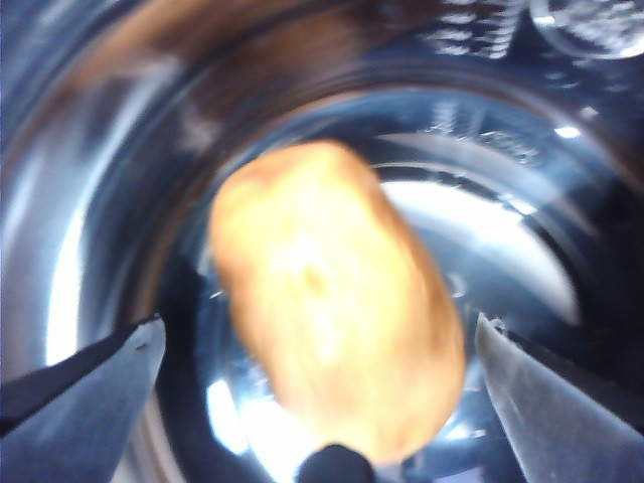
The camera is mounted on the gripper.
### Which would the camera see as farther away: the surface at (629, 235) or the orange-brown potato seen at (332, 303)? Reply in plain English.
The surface at (629, 235), it's more distant.

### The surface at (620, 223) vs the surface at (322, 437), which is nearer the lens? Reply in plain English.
The surface at (322, 437) is nearer the lens.

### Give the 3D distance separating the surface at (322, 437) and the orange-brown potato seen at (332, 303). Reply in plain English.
It comes to 1.0 in.

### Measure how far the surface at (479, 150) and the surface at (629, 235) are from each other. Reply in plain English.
The distance is about 2.2 in.

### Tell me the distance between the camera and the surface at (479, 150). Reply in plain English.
It's 6.5 in away.

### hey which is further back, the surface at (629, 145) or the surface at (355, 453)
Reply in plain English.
That would be the surface at (629, 145).

